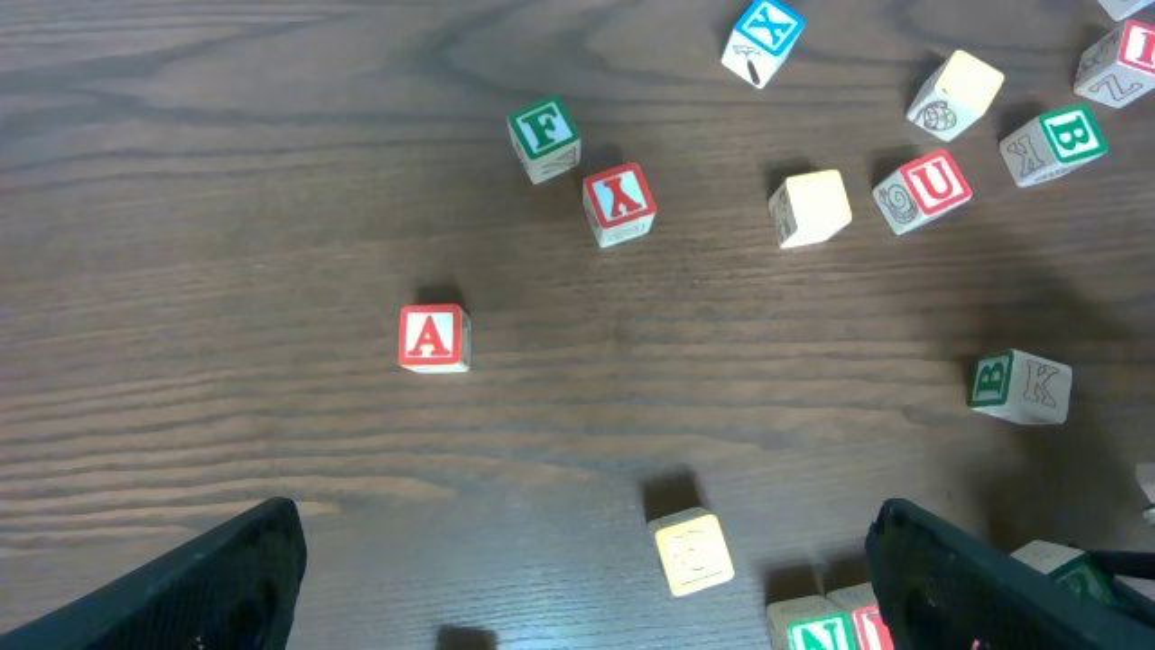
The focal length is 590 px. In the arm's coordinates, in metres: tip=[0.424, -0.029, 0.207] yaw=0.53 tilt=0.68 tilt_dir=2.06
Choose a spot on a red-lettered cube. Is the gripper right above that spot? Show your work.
Red-lettered cube: at (435, 345)
Where the gripper would land: (566, 482)
Gap right in the image ~ -0.064 m
Gap up in the image ~ 0.064 m
Image right, in the arm's axes = (cos(yaw), sin(yaw)) = (cos(0.53), sin(0.53)) = (0.863, 0.506)
Image up, in the arm's axes = (-sin(yaw), cos(yaw)) = (-0.506, 0.863)
Move = gap right * image right + gap up * image up = -0.064 * (0.863, 0.506) + 0.064 * (-0.506, 0.863) = (-0.088, 0.023) m
New position = tip + move = (0.424, -0.029) + (-0.088, 0.023) = (0.336, -0.006) m
Length of the move = sqrt((-0.088)**2 + 0.023**2) = 0.091 m
Lined up (within 0.02 m)? 0.091 >= 0.02, so no
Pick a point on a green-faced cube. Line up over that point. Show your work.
Green-faced cube: at (544, 129)
Where the gripper would land: (566, 482)
Gap right in the image ~ -0.014 m
Gap up in the image ~ 0.180 m
Image right, in the arm's axes = (cos(yaw), sin(yaw)) = (cos(0.53), sin(0.53)) = (0.863, 0.506)
Image up, in the arm's axes = (-sin(yaw), cos(yaw)) = (-0.506, 0.863)
Move = gap right * image right + gap up * image up = -0.014 * (0.863, 0.506) + 0.180 * (-0.506, 0.863) = (-0.103, 0.148) m
New position = tip + move = (0.424, -0.029) + (-0.103, 0.148) = (0.321, 0.119) m
Length of the move = sqrt((-0.103)**2 + 0.148**2) = 0.180 m
Lined up to begin with (within 0.02 m)? 0.180 >= 0.02, so no
